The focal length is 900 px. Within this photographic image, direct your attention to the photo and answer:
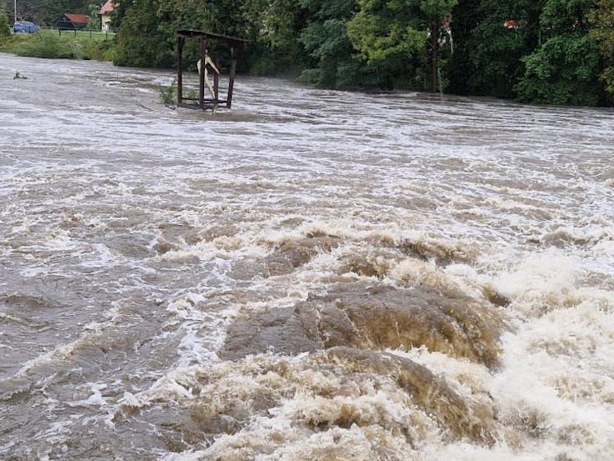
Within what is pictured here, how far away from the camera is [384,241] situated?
979 centimetres

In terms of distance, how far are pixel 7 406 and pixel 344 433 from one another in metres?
2.20

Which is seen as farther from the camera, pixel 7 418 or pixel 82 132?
pixel 82 132

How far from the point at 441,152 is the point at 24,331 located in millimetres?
12034

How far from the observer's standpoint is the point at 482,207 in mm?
12419

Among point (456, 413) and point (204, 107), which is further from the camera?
point (204, 107)

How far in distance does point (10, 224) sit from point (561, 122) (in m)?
18.0

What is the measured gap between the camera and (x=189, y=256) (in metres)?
9.60

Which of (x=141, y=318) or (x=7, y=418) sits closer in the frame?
(x=7, y=418)

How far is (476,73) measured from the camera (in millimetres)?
35449

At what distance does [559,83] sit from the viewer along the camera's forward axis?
31387 mm

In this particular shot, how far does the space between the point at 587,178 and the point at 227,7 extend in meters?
33.4

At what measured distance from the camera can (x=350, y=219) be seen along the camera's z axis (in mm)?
10955

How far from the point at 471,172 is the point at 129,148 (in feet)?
21.2

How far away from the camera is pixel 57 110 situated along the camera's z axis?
24286mm

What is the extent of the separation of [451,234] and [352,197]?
7.50ft

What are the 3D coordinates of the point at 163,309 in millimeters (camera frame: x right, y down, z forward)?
(-1230, 690, 7921)

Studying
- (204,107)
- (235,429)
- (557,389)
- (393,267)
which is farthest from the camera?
(204,107)

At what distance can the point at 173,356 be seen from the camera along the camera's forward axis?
683cm

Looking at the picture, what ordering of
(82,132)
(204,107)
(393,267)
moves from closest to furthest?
(393,267), (82,132), (204,107)

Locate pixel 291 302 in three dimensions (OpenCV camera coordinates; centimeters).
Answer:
(-13, 63, 790)

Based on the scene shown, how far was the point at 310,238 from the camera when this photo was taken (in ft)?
32.5

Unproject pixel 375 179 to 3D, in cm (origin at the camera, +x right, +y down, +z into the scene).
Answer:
(109, -80, 1431)
